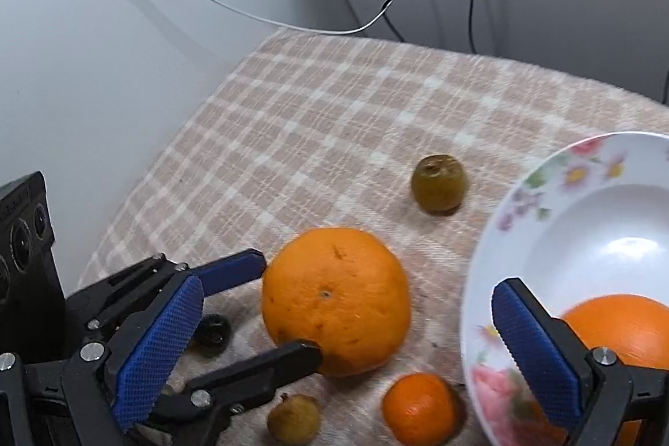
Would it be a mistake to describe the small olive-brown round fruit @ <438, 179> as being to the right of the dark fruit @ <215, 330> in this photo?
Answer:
no
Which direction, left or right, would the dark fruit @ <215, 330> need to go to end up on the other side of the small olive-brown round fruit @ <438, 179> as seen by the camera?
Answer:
right
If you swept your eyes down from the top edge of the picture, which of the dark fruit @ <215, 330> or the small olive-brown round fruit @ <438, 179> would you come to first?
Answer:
the small olive-brown round fruit
